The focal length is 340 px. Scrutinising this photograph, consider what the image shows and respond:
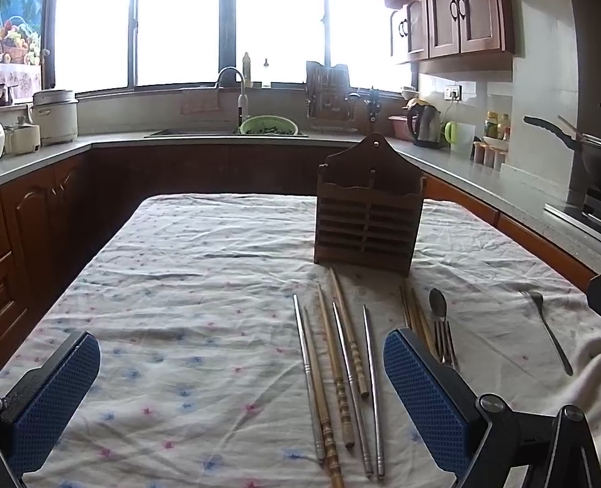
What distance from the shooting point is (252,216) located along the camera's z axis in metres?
0.652

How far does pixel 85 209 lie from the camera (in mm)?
1410

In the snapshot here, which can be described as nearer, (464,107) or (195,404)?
(195,404)

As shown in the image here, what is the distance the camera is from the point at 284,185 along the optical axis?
161.9 cm

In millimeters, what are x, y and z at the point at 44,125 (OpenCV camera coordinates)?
(-1265, -606, 1313)

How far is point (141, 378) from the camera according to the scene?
0.840 feet

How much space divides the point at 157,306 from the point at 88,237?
1413 millimetres

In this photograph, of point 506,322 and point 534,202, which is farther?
point 534,202

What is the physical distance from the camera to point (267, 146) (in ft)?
5.028

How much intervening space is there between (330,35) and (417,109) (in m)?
0.896

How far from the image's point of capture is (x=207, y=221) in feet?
2.026

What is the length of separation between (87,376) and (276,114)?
206.6 cm

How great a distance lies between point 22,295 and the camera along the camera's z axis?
2.986ft

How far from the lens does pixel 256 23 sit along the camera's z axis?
194.0 centimetres

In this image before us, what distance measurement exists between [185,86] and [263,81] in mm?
529

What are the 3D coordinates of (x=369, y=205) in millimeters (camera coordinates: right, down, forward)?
(92, -50, 451)

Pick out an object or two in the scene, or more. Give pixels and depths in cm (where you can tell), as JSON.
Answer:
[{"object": "lone fork", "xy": [546, 329]}, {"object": "kettle", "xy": [423, 125], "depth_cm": 163.6}, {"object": "brown wooden utensil holder", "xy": [367, 211], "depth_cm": 45.4}, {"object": "cloth-covered table", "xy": [172, 312], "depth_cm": 34.9}, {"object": "green basket", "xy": [268, 125], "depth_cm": 183.8}]

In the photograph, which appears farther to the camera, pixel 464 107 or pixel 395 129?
pixel 395 129
